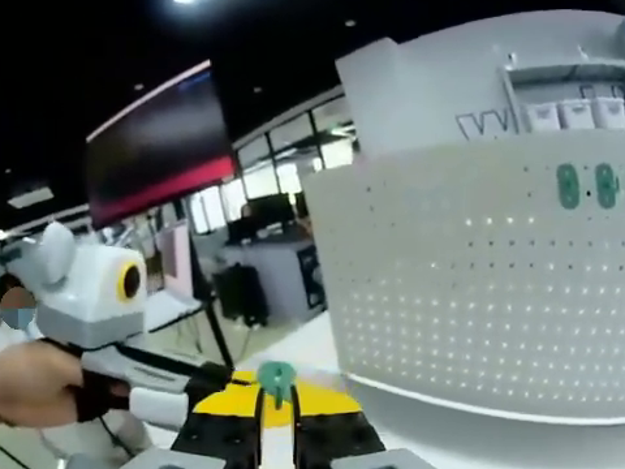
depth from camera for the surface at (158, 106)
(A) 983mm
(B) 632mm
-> (B)
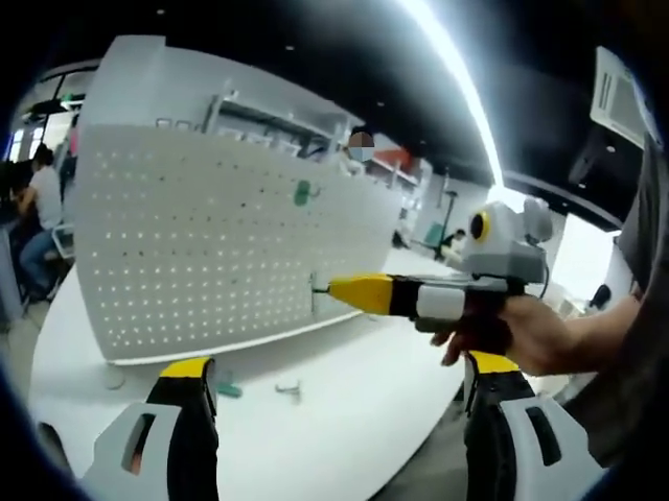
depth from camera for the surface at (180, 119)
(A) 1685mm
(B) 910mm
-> (A)
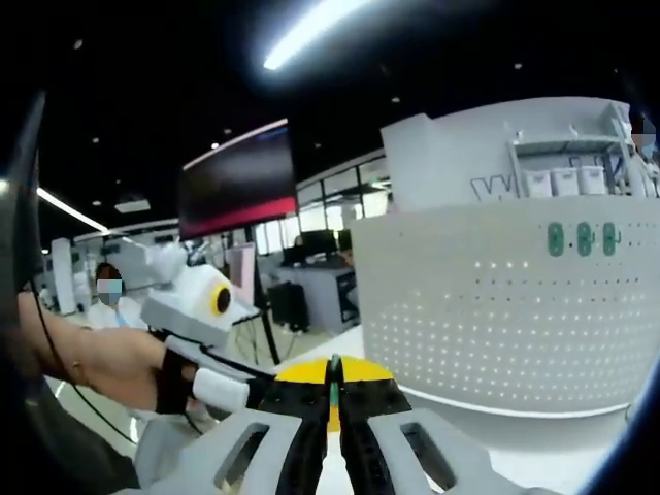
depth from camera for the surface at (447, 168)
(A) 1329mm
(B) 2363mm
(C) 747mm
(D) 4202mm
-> (B)
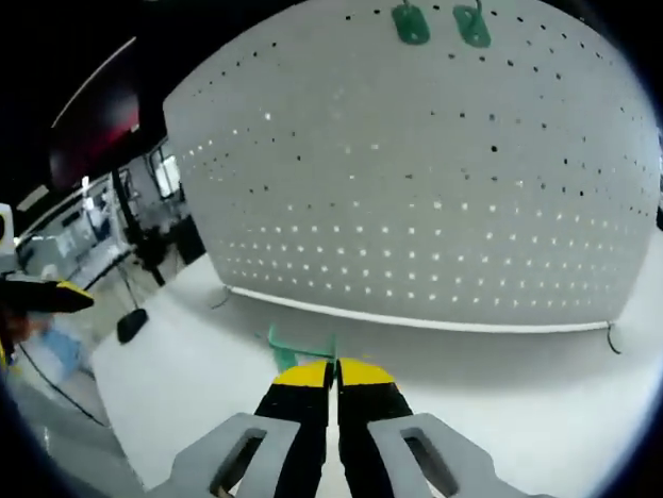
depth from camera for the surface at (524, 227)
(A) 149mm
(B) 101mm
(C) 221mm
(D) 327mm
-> (A)
